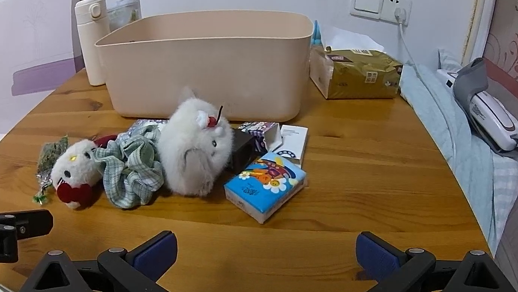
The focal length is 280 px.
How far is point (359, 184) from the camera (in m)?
0.286
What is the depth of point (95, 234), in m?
0.221
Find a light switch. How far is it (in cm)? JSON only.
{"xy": [367, 2], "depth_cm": 62.0}
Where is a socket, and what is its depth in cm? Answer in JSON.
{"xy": [398, 7], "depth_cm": 61.6}
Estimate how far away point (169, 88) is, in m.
0.323
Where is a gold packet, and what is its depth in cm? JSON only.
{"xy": [359, 75], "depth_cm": 40.2}
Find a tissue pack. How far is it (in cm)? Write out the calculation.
Pixel: (265, 184)
Endpoints: (239, 208), (291, 162)
Apparent size = √((291 − 239)² + (208 − 162)²) = 69 px
Real size ≈ 6.7 cm
Distance = focal length × real size / apparent size = 280 × 6.7 / 69 = 27.2 cm
